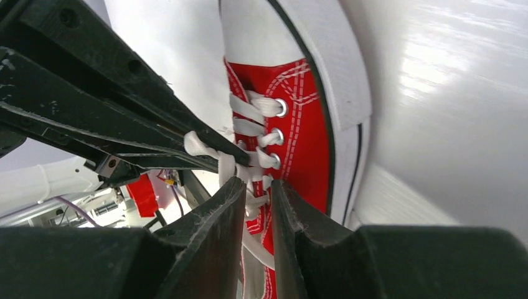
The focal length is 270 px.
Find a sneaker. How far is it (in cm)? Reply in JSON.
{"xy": [299, 99], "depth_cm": 13.1}
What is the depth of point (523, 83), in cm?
9.3
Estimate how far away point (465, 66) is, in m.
0.104
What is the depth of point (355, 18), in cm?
13.4
